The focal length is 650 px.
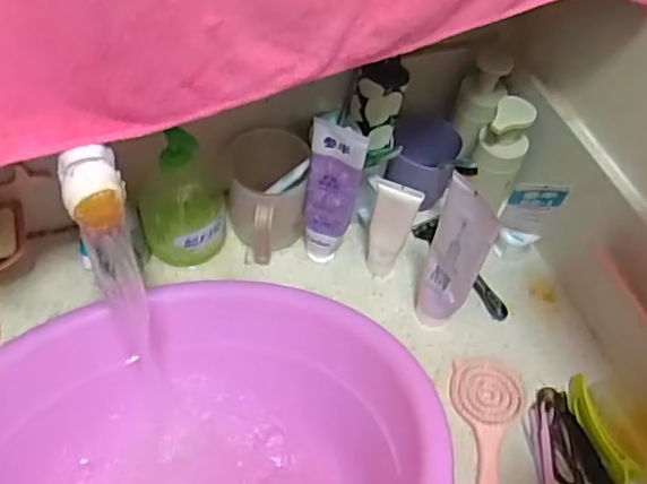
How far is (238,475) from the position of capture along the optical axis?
0.63 metres

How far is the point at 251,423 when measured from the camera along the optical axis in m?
0.65

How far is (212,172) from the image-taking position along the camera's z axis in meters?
0.67

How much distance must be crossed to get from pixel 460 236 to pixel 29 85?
359 mm

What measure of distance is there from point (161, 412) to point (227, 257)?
0.569ft

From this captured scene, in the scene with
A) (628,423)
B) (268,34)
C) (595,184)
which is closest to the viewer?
(268,34)

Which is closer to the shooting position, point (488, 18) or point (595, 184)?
point (488, 18)

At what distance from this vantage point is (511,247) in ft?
2.32

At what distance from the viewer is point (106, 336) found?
0.63 m

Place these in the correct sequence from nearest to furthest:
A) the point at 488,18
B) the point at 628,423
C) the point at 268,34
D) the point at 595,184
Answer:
the point at 268,34, the point at 488,18, the point at 628,423, the point at 595,184

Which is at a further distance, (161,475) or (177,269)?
(177,269)

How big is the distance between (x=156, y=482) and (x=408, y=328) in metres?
0.29

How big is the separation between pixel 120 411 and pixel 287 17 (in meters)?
0.42

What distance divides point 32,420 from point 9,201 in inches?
8.06

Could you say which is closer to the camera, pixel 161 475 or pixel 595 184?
pixel 161 475

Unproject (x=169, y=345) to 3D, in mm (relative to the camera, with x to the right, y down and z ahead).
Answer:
(-154, 103, 645)

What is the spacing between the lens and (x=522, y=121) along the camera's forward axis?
628 millimetres

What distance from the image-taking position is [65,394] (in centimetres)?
60.1

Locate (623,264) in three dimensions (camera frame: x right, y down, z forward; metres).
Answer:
(0.284, 0.021, 0.610)

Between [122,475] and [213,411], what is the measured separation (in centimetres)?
10.2

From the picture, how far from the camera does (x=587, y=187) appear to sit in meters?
0.69

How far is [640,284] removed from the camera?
0.59 m

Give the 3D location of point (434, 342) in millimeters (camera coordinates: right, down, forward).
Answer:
(113, 102, 656)
